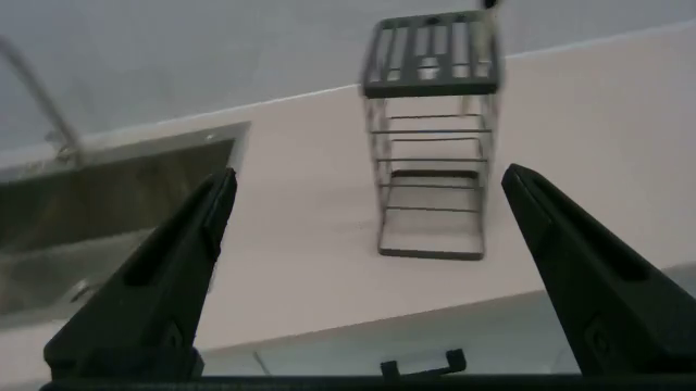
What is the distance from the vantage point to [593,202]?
1.340ft

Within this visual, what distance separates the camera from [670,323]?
0.068 meters

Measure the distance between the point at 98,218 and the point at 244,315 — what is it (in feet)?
1.754

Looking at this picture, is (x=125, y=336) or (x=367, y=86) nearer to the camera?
(x=125, y=336)

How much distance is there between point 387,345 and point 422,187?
201 mm

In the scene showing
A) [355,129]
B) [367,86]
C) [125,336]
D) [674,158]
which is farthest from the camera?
[355,129]

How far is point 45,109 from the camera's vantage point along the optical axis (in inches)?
24.66

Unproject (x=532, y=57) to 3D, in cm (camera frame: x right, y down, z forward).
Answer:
(41.0, -32.0, 77.2)

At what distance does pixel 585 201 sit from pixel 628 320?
1.338 feet

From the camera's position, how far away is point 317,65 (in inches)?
29.29

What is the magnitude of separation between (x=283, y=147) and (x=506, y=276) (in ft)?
1.327

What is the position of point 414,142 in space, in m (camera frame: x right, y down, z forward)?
(0.110, -0.094, 0.557)

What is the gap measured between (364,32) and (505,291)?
58.6 centimetres

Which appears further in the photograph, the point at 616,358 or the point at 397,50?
the point at 397,50

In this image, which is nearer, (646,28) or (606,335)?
(606,335)

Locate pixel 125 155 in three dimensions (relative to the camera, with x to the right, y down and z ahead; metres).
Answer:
(-0.414, -0.089, 0.672)

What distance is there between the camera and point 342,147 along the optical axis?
58.0 cm

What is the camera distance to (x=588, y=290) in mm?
84

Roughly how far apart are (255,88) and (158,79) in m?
0.192

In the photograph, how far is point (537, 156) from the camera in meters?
0.487

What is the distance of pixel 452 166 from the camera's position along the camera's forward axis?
0.494 m

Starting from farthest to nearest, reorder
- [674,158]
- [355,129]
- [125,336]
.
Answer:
[355,129] → [674,158] → [125,336]

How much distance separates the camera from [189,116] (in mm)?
774
